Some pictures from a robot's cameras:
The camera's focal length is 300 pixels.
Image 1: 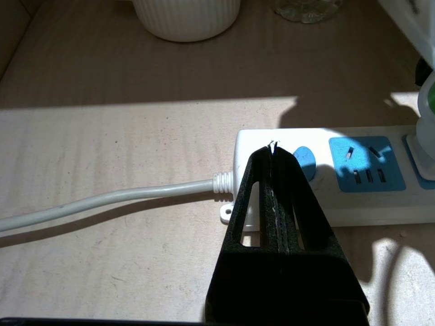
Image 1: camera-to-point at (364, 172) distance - 14.7 cm.
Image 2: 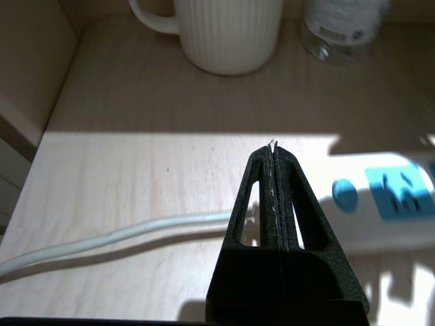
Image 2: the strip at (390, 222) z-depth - 17.8 cm.
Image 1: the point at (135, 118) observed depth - 22.6 cm.
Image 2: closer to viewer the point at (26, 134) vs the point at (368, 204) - The point at (368, 204).
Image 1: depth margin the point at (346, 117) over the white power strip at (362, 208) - 7.1 cm.
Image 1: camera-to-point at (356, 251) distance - 15.9 cm.
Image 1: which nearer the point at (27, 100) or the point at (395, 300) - The point at (395, 300).
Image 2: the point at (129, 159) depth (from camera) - 23.9 cm.
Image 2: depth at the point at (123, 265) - 19.9 cm.
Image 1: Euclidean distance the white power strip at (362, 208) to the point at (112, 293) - 14.1 cm.
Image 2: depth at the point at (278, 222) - 8.8 cm.
